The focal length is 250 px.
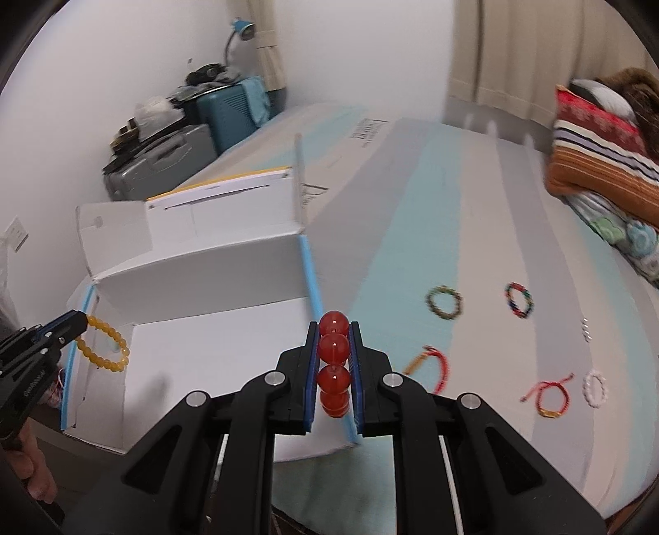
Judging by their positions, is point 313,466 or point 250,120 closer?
point 313,466

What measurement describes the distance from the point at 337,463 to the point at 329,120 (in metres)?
1.137

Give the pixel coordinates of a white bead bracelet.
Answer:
(595, 389)

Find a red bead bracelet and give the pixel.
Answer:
(335, 362)

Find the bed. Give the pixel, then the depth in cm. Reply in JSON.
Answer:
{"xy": [474, 214], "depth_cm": 53.3}

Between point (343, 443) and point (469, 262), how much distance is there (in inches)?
15.19

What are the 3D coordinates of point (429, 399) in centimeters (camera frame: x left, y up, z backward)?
(-2.8, -3.9, -6.5)

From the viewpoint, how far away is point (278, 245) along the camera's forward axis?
298 millimetres

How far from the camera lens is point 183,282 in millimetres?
300

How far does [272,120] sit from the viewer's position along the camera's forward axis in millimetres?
1029

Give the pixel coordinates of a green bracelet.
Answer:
[444, 303]

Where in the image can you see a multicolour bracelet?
(520, 301)

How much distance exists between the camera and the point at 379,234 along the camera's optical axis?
0.479 metres

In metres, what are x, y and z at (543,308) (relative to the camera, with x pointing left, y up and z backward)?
(-0.368, -0.072, -0.337)

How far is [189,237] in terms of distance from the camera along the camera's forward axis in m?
0.477

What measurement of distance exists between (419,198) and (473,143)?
0.549m

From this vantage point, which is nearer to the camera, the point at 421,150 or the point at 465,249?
the point at 465,249

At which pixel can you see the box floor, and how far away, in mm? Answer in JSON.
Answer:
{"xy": [214, 350], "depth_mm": 315}

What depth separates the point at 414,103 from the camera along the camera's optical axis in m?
0.962

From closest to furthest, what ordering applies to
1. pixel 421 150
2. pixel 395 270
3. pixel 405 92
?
pixel 395 270 → pixel 421 150 → pixel 405 92

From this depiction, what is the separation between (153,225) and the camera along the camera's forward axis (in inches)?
17.72

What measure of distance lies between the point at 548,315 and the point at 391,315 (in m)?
0.299

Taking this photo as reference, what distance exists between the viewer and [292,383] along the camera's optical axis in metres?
0.077
